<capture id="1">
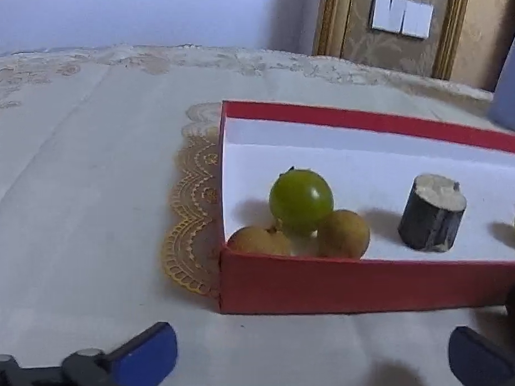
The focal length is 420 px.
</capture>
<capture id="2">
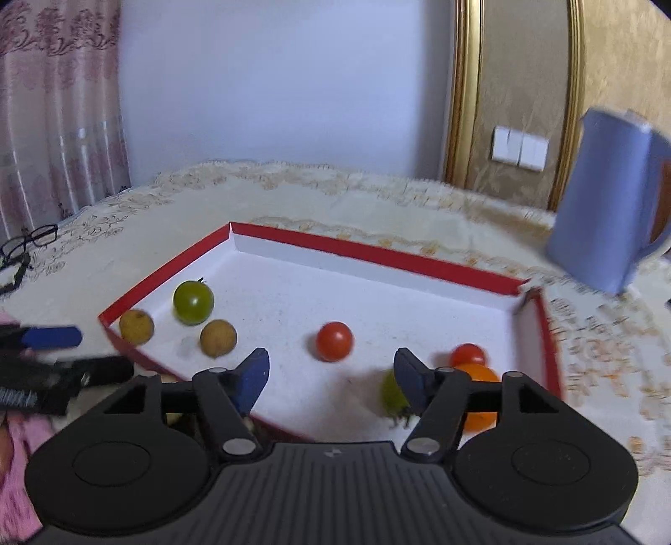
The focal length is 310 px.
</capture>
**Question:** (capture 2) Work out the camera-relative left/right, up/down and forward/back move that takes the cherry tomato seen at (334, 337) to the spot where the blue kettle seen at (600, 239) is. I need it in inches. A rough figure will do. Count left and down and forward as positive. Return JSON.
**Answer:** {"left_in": -13, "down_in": -3, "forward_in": 3}

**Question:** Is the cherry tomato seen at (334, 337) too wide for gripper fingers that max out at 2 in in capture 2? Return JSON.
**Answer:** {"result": false}

